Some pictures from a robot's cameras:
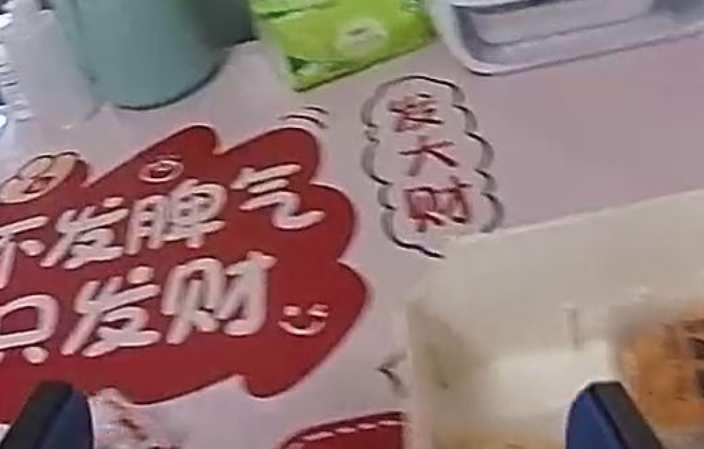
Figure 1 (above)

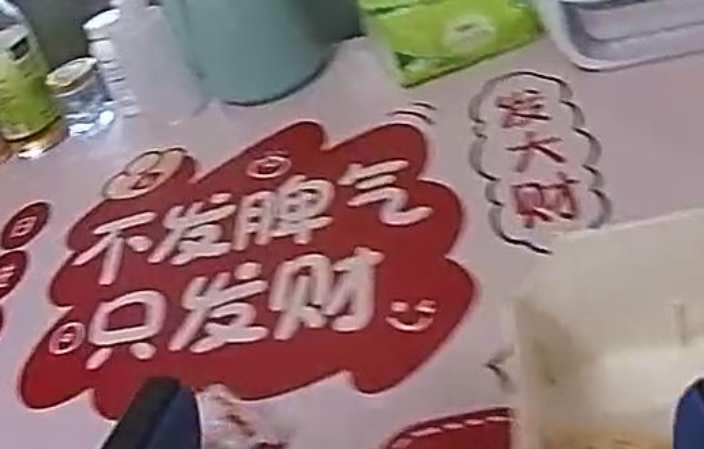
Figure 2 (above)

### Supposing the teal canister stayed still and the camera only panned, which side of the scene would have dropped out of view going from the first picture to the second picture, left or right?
right

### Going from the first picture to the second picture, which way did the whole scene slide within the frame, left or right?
right

